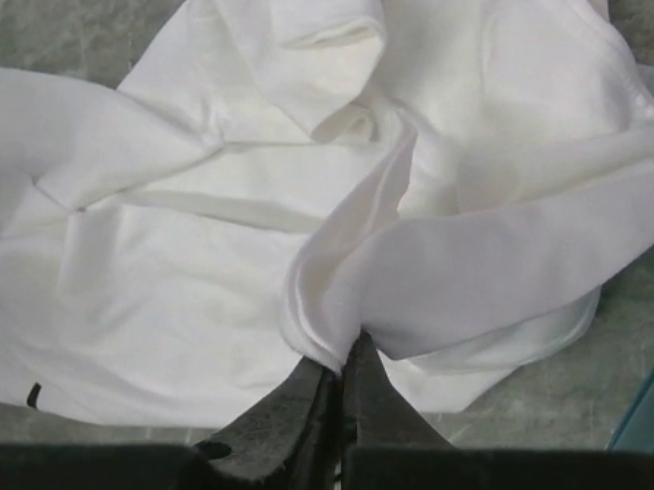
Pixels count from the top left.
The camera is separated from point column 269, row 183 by 12.5 in.
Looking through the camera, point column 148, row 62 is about 13.4 in away.
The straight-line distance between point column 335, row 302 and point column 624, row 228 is 4.6 in.
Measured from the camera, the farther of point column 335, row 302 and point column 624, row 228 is point column 624, row 228.
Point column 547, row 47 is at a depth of 9.3 in.
